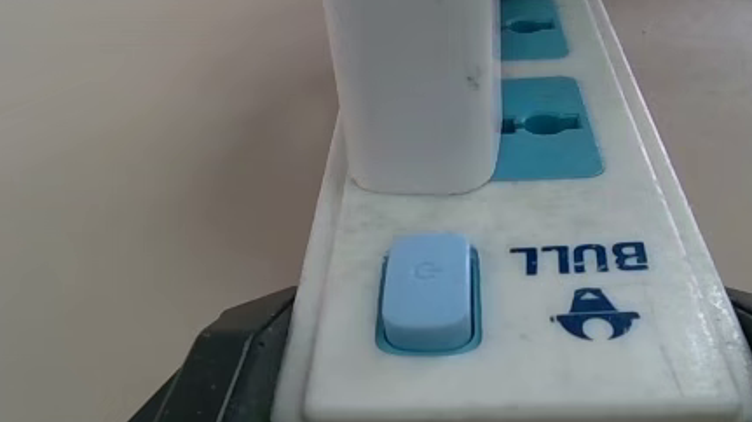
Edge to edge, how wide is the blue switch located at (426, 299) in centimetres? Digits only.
1.3

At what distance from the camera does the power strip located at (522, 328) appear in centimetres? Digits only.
8.8

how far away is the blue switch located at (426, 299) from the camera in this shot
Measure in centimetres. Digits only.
8.8

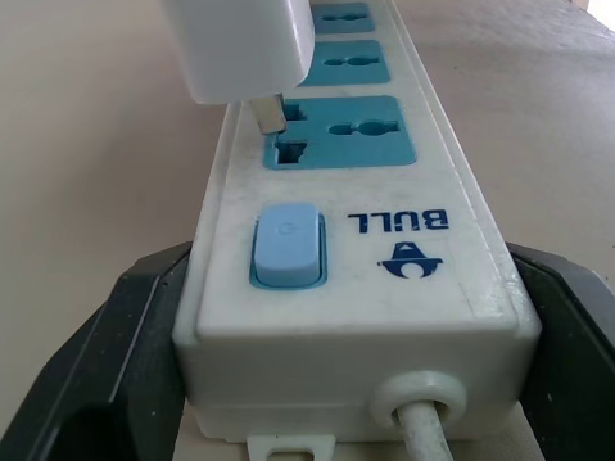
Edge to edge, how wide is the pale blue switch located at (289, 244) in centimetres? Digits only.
1.2

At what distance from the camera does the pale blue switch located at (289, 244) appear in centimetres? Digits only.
8.8

